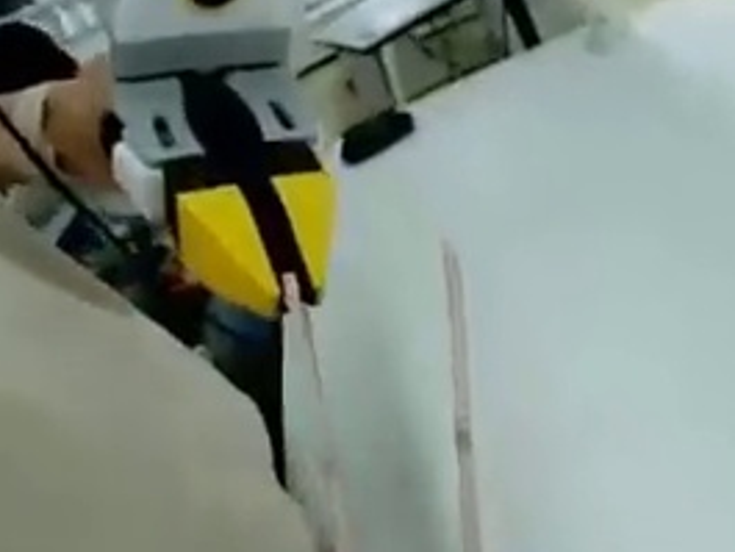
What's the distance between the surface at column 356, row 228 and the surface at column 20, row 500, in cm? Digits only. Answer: 44
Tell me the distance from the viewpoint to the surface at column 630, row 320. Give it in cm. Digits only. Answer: 34
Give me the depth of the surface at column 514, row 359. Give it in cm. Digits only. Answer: 36
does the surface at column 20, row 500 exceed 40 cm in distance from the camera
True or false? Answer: false
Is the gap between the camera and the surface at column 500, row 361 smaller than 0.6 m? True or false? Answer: true
